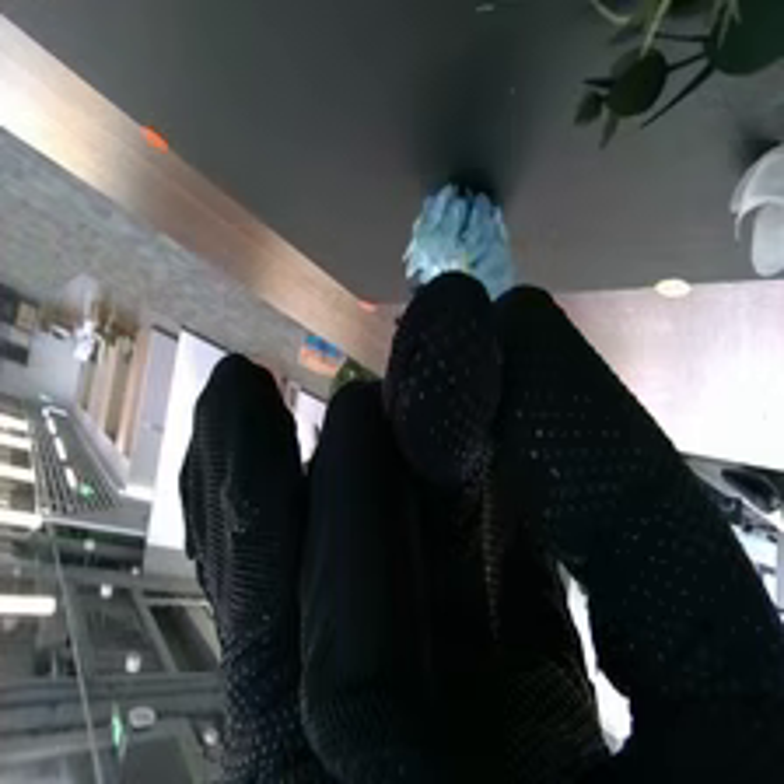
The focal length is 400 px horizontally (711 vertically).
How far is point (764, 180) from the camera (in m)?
0.117
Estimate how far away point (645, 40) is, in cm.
9.8
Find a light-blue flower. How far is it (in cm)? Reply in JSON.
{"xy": [460, 239], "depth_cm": 16.1}
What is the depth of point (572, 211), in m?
0.159
